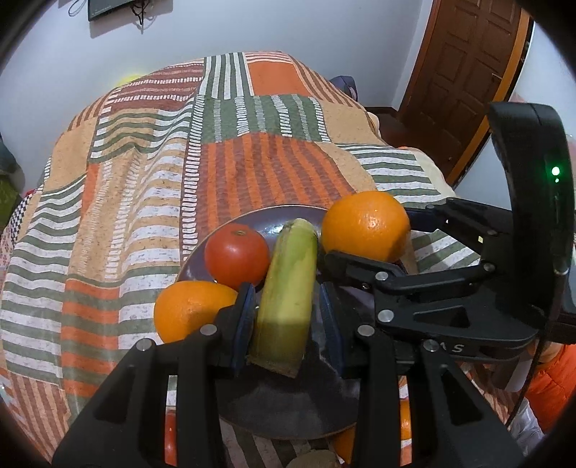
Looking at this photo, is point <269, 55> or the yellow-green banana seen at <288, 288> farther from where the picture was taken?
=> point <269, 55>
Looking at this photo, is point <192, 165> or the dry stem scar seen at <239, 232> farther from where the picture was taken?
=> point <192, 165>
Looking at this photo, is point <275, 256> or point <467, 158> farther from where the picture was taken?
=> point <467, 158>
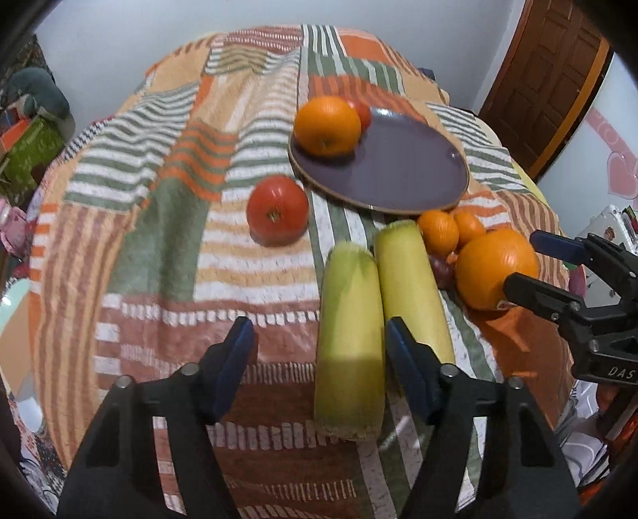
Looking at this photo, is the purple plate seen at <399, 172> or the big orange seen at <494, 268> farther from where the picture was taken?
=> purple plate
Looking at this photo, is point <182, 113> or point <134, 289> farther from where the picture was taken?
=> point <182, 113>
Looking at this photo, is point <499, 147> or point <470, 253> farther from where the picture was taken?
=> point <499, 147>
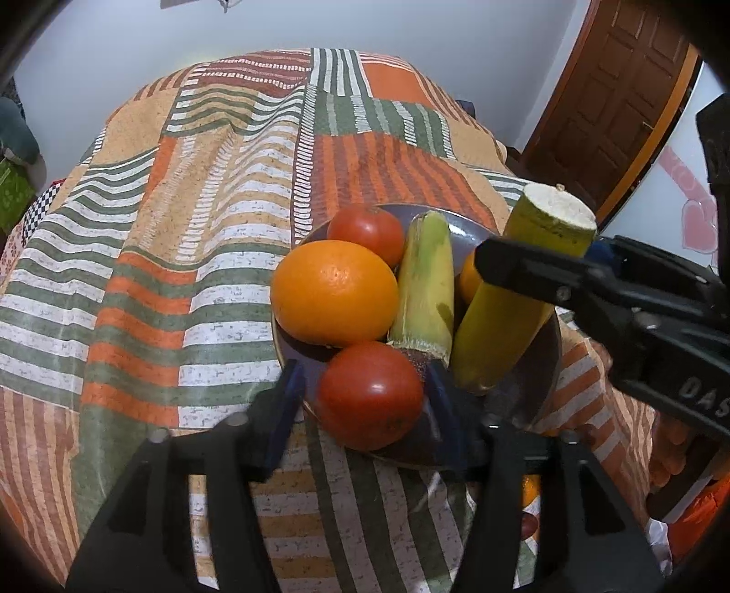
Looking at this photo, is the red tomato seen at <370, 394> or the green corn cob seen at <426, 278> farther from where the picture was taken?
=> green corn cob
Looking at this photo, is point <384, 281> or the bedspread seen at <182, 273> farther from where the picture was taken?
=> bedspread seen at <182, 273>
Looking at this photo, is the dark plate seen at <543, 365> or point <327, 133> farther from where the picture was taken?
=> point <327, 133>
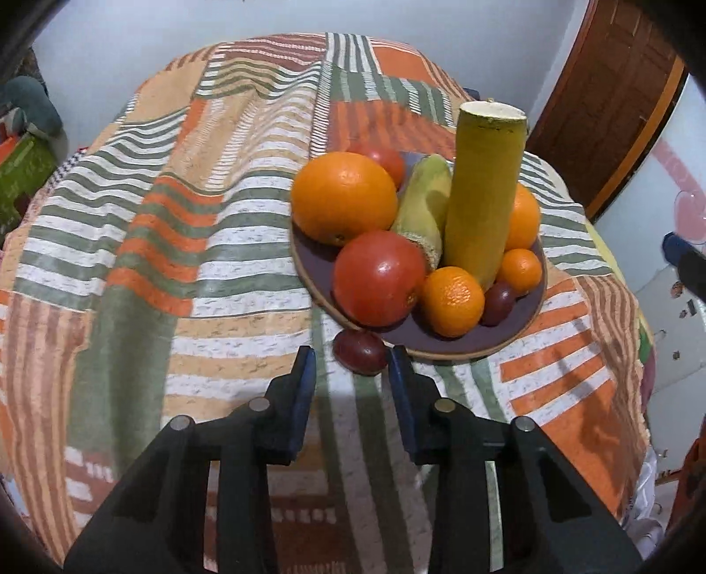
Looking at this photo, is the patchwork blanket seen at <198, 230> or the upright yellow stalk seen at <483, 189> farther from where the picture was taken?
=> patchwork blanket
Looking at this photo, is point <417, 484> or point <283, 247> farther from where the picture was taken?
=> point <283, 247>
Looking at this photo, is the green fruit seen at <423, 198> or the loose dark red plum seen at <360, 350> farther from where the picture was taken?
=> green fruit
